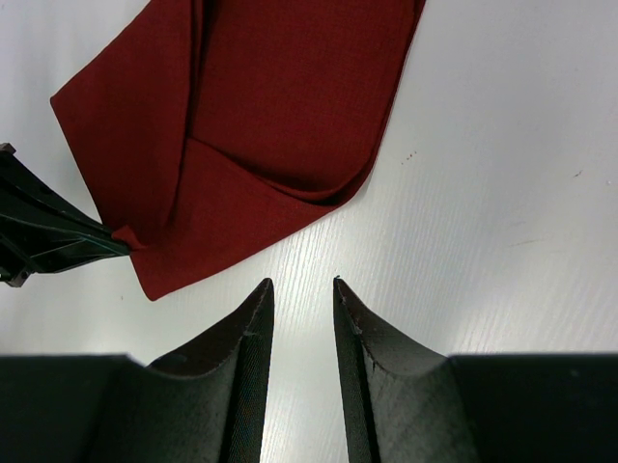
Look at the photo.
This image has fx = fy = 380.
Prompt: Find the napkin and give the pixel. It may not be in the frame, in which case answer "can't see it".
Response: <279, 107>

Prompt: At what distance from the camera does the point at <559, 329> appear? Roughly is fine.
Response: About 25 cm.

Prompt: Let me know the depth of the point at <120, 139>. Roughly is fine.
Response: About 38 cm.

